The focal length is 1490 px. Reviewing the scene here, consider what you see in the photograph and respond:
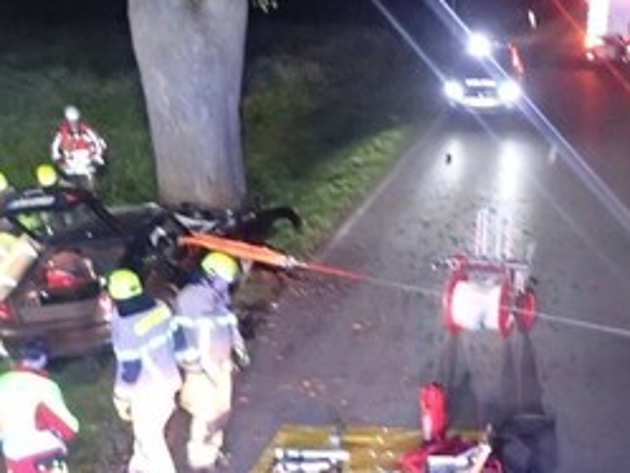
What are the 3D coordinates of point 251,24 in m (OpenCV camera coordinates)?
(-1.56, -5.45, 39.66)

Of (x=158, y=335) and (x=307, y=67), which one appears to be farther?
(x=307, y=67)

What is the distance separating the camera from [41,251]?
1330cm

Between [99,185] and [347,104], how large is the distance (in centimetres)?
1182

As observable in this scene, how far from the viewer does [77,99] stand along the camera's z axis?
81.1ft

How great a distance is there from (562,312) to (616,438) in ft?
12.5

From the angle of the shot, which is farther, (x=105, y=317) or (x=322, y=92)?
(x=322, y=92)

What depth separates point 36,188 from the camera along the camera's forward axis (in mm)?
14790

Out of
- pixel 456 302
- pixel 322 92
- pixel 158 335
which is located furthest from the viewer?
pixel 322 92

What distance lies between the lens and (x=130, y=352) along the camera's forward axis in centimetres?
984

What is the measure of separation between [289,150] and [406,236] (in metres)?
7.15

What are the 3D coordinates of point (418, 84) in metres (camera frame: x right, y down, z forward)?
(2.58, -3.74, 37.25)

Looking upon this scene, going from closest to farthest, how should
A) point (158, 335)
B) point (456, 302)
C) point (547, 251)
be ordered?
point (158, 335) < point (456, 302) < point (547, 251)

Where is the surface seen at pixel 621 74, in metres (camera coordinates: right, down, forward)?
(8.37, -4.47, 40.66)

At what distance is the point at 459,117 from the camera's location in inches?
1238

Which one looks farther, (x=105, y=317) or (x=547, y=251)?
(x=547, y=251)

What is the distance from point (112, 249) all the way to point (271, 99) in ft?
50.2

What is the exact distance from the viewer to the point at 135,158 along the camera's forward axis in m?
23.1

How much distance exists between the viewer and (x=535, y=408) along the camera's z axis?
11.7m

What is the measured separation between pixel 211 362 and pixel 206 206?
8.36 metres

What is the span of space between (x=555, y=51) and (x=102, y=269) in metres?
35.8

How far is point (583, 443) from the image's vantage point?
11.1 meters

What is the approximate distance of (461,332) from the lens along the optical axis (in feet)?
42.9
